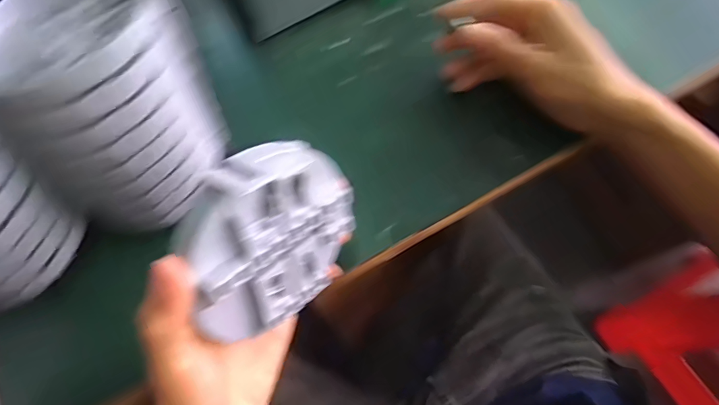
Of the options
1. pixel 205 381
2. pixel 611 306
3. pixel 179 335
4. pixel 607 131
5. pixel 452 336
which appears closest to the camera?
pixel 179 335

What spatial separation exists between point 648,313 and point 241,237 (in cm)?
101.6

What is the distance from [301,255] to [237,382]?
3.29 inches

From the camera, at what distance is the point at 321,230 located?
245 millimetres

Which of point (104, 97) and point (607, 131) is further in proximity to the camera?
point (607, 131)

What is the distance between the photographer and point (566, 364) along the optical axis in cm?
49.0

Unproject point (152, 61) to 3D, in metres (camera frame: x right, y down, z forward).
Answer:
(-0.120, -0.082, 0.256)

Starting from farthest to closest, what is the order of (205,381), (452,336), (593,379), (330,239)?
1. (452,336)
2. (593,379)
3. (330,239)
4. (205,381)

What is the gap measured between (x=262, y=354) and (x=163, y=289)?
10.2 cm

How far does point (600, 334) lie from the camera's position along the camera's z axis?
1038 millimetres

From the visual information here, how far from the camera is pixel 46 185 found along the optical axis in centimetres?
29.3

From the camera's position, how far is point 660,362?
0.893 m

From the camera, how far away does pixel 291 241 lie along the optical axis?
0.731 feet

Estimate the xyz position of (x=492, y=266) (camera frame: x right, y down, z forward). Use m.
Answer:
(0.186, 0.090, 0.621)

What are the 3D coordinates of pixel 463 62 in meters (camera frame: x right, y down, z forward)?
(0.083, -0.113, 0.357)

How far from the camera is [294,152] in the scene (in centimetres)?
22.2

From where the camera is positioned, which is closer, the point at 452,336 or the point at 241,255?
the point at 241,255

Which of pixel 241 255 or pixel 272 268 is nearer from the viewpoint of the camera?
pixel 241 255

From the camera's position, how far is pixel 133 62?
24.3cm

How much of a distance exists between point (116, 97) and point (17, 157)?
85mm

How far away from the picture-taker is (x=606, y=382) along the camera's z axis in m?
0.472

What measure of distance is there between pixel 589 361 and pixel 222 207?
0.463 meters

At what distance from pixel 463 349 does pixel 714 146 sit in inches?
13.11
